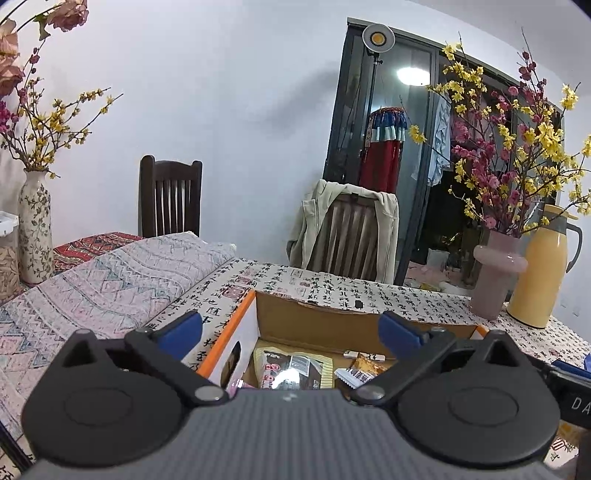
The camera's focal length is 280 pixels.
In camera coordinates, pixel (250, 270) has a depth of 0.613 m.
From the folded patterned blanket at pixel (111, 277) to the dark wooden chair at pixel (170, 199) it is 0.643 m.
In this image, the depth of the orange packet at pixel (366, 367) is roughly 0.296 m.
